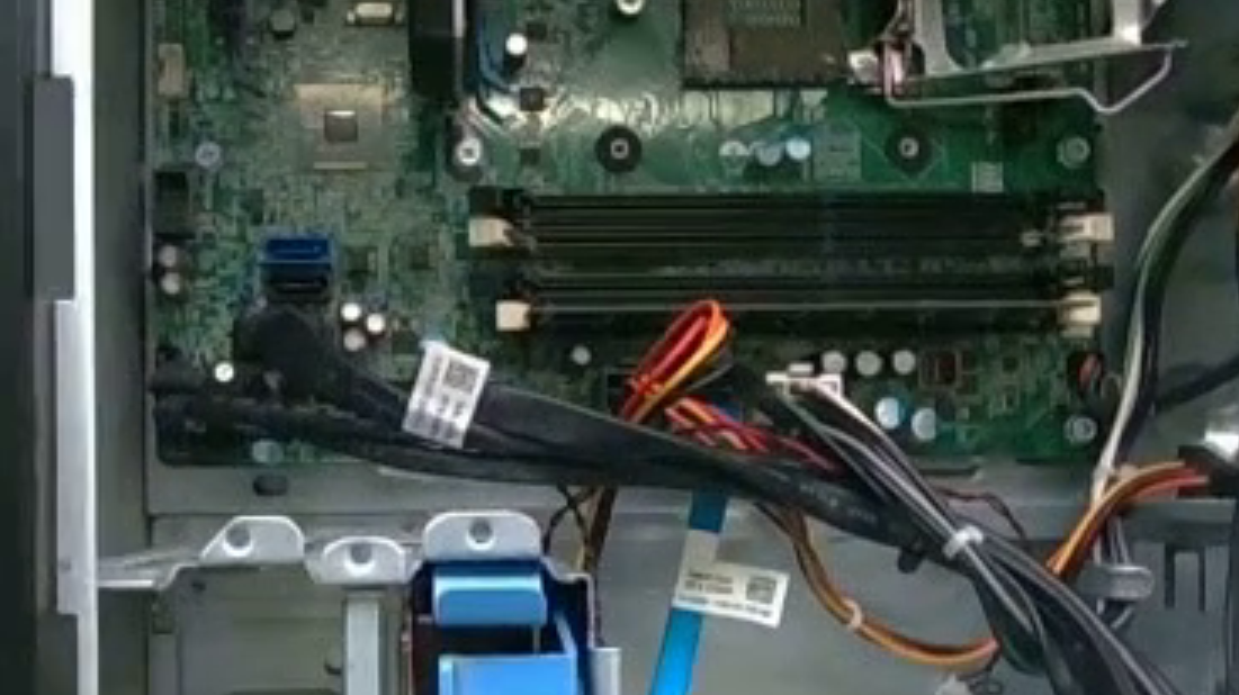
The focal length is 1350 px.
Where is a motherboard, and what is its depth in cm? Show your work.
Pixel: (541, 59)
Edge pixels: (153, 50), (1055, 50)
Size in pixels = 1055 − 153 = 902 px
Actual size ≈ 22.5 cm
Distance = focal length × actual size / size in pixels = 1350 × 22.5 / 902 = 33.7 cm
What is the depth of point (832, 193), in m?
0.34
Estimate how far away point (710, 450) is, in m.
0.27
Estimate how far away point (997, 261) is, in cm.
33.7
